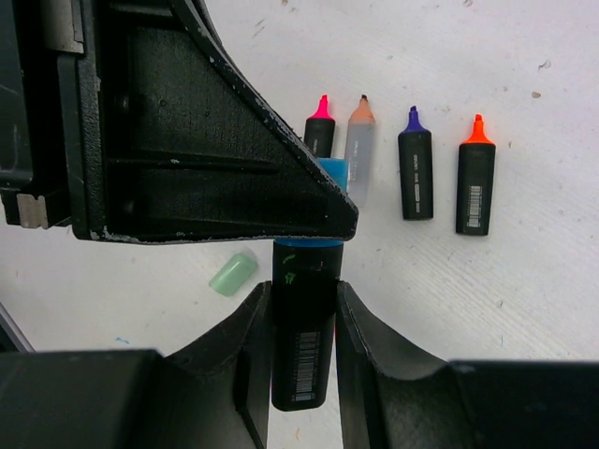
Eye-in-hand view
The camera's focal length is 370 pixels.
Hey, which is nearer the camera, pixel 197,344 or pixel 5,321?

Pixel 197,344

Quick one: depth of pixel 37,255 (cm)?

41.1 centimetres

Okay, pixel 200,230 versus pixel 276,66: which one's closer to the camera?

Pixel 200,230

